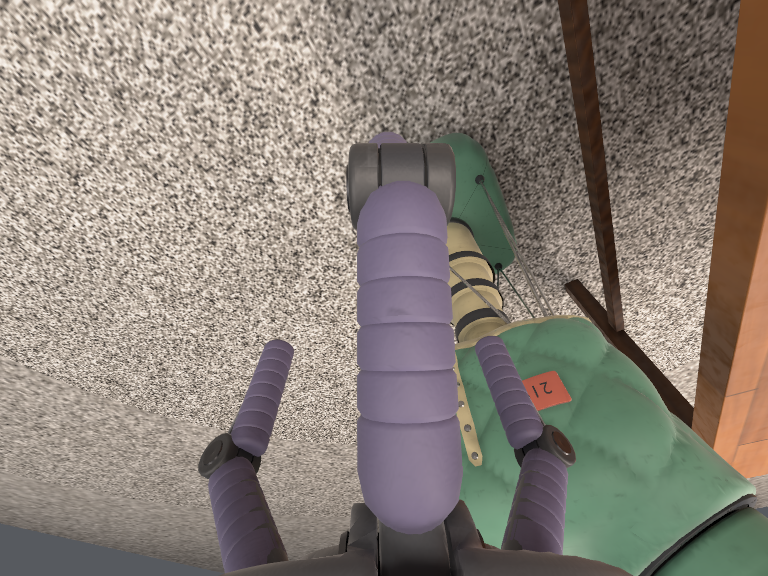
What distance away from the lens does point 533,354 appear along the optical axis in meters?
0.426

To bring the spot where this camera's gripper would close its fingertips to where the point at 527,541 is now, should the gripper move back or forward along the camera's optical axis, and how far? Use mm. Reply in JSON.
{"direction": "back", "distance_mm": 54}

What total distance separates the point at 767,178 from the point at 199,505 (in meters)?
4.143

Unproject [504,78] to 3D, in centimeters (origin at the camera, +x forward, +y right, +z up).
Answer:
(94.3, 37.0, 64.4)

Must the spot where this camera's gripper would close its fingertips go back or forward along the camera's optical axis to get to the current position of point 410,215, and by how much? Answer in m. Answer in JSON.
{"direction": "back", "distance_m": 0.090}

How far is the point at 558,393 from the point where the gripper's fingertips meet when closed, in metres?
0.336

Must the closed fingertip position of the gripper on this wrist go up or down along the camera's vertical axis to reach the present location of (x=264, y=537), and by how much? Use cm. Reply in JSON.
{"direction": "down", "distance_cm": 5.9}

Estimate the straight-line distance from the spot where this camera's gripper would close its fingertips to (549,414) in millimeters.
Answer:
335

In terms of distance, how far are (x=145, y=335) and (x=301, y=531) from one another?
3.318 meters

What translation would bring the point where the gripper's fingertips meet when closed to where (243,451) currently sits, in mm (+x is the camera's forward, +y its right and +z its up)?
(-23, -50, -53)

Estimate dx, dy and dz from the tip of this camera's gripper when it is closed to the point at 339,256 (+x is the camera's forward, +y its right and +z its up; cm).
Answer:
(118.5, -19.2, 13.9)

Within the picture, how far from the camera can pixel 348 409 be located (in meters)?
2.044

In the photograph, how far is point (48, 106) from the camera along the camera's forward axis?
3.127ft

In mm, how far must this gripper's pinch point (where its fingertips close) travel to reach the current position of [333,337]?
1534

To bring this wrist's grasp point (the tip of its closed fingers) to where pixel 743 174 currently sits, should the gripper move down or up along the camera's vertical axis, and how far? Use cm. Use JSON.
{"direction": "up", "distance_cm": 13.2}

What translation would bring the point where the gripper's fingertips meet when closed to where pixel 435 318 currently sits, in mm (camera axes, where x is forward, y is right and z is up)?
(-91, 6, 0)

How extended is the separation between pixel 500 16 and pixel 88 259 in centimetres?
174.5

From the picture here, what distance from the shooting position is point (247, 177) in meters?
1.102

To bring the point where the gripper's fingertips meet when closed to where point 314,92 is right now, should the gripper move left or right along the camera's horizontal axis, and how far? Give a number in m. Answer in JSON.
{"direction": "left", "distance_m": 0.216}

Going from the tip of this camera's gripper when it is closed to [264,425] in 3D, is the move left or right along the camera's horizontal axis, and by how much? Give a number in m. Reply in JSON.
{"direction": "left", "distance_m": 0.044}
